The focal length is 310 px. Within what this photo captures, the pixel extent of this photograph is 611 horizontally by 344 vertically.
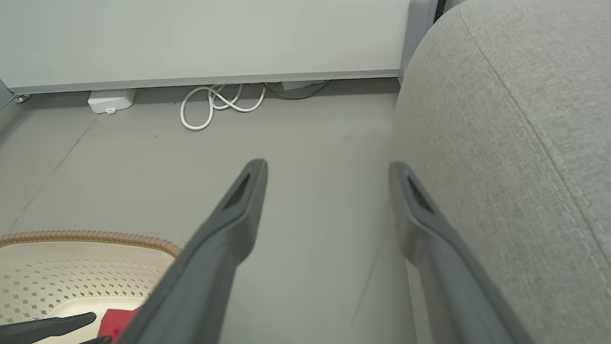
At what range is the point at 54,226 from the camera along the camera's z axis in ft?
1.85

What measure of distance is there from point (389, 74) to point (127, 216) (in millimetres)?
591

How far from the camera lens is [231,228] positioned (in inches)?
3.14

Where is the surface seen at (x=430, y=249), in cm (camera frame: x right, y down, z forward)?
(2.9, 1.8, 7.0)

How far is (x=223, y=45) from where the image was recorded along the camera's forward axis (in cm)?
63.2

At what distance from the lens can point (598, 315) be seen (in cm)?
11.1

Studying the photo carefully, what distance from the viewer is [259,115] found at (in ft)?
2.34

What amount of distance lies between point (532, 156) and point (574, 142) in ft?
0.07

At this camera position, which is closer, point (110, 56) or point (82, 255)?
point (82, 255)

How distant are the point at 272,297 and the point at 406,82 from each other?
1.136ft

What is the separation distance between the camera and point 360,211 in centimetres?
53.0

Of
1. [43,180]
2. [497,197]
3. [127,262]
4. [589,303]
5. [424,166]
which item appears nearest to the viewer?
[589,303]

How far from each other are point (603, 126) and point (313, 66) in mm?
576

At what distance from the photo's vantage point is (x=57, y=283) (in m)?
0.42

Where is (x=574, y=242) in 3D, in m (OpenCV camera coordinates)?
(0.120, 0.032, 0.128)

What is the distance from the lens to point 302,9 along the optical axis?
1.864 ft

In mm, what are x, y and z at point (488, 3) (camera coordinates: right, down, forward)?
(175, -162, 270)

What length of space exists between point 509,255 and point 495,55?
152 mm

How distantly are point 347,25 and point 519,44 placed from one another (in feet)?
1.42

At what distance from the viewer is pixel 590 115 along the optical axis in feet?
0.49

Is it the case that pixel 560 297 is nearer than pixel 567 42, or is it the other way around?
pixel 560 297

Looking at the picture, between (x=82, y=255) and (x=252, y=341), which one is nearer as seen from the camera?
(x=82, y=255)

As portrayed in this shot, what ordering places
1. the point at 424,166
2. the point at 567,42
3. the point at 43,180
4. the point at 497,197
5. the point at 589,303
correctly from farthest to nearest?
the point at 43,180
the point at 424,166
the point at 567,42
the point at 497,197
the point at 589,303
